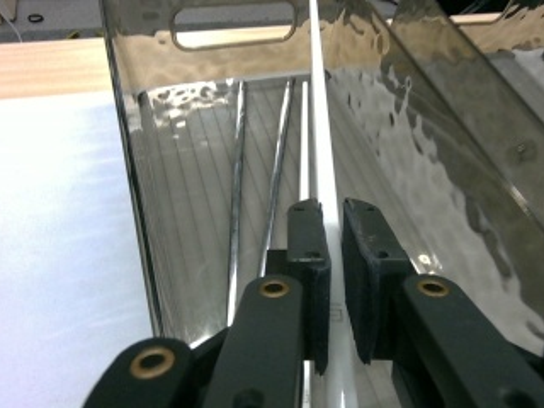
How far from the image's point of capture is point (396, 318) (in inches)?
2.78

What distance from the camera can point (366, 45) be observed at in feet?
0.79

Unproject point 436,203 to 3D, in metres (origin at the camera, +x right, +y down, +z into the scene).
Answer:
(0.094, 0.000, 0.203)

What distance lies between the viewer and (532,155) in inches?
7.25

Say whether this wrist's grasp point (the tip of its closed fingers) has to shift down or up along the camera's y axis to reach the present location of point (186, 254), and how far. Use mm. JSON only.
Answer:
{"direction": "down", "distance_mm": 20}

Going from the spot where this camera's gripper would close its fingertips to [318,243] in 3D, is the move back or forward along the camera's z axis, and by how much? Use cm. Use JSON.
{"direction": "back", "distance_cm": 3.1}

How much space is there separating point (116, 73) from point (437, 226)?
0.18m

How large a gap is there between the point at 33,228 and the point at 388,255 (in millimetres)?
204

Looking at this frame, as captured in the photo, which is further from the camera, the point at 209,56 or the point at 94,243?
the point at 209,56

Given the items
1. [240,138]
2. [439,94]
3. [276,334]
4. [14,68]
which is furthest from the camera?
[14,68]

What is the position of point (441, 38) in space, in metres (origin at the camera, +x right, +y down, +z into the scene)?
(0.112, -0.110, 0.235)

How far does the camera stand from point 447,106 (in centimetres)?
18.0

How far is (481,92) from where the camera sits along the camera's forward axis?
21.1 cm

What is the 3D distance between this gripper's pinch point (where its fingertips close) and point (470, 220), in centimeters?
10.7

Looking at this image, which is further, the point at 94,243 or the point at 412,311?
the point at 94,243

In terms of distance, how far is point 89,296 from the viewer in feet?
0.63

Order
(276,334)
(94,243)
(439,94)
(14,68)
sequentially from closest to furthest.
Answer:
(276,334)
(439,94)
(94,243)
(14,68)

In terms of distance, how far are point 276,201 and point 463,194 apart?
10.6 cm

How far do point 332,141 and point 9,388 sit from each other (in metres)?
0.22

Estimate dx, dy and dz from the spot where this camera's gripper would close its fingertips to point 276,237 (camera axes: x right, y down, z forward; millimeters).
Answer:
(-16, 12, 103)

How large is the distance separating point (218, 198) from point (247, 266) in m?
0.05

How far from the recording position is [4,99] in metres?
0.26

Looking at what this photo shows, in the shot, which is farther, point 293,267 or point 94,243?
point 94,243

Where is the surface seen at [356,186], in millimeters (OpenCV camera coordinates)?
(56, -12, 241)

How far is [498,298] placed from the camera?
0.562 feet

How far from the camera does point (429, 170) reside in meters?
0.20

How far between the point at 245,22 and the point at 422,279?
9.62 inches
